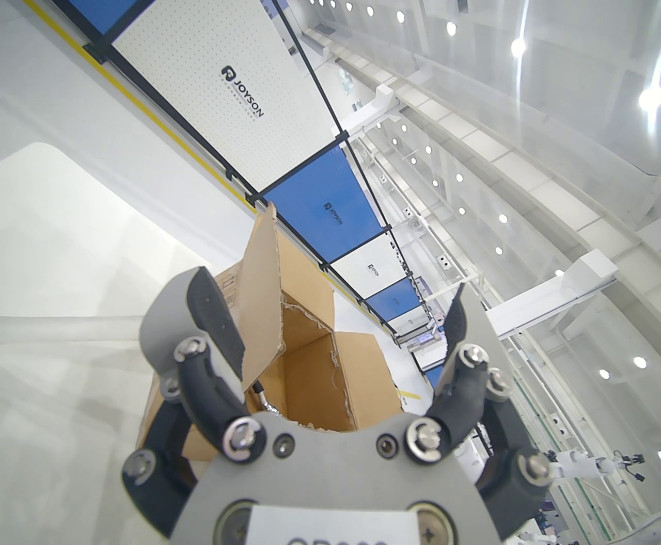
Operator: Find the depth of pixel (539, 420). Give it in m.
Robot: That's 6.85m.
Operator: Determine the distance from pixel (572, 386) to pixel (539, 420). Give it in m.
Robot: approx 1.38m
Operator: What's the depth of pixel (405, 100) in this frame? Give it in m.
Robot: I'd say 8.49m.
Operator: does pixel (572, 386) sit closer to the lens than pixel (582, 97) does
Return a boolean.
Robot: False
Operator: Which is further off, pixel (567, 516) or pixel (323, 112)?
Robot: I'd go with pixel (567, 516).
